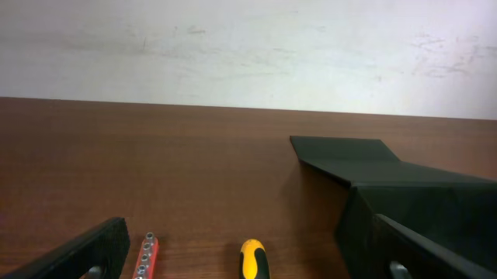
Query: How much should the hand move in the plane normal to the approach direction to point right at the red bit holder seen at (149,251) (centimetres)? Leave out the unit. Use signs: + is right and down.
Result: (-10.1, 14.1)
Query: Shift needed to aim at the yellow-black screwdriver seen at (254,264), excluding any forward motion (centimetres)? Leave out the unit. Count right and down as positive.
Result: (0.5, 13.6)
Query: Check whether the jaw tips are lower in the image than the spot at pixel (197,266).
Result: no
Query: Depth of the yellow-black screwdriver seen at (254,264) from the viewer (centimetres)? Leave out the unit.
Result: 23.5
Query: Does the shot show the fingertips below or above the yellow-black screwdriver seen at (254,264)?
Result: above
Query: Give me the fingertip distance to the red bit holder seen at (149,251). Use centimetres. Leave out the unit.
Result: 20.3
